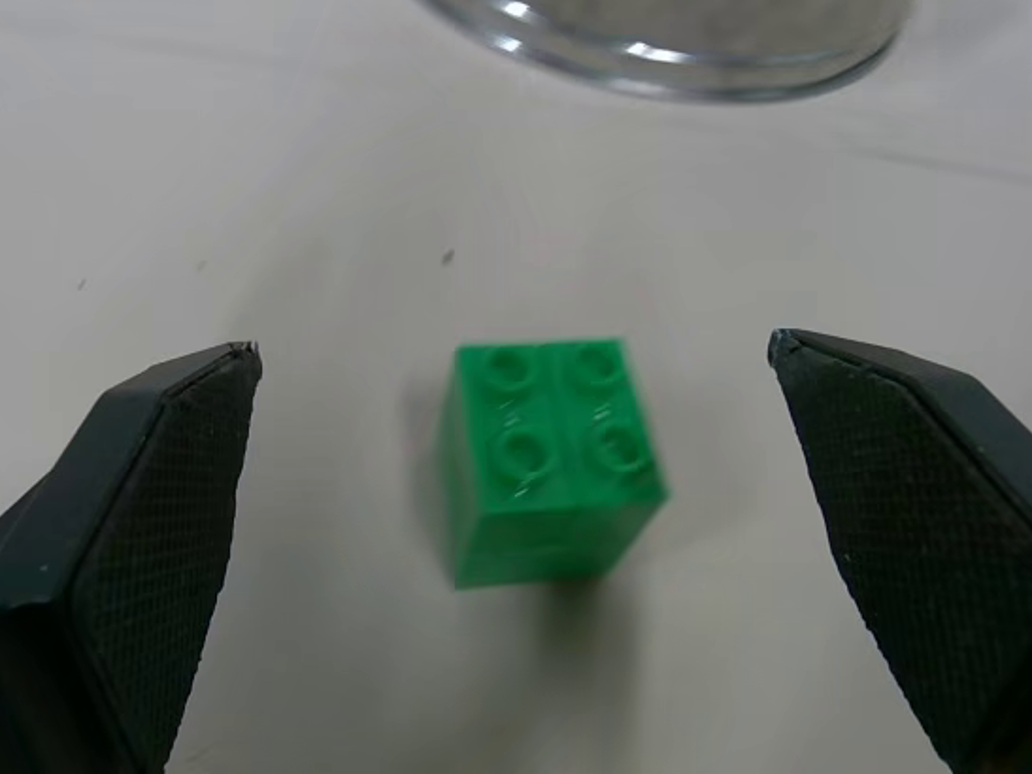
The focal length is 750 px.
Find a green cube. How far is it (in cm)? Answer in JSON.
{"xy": [557, 457], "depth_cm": 11.6}
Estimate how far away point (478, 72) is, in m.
0.247
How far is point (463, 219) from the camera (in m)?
0.203
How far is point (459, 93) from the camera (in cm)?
23.8
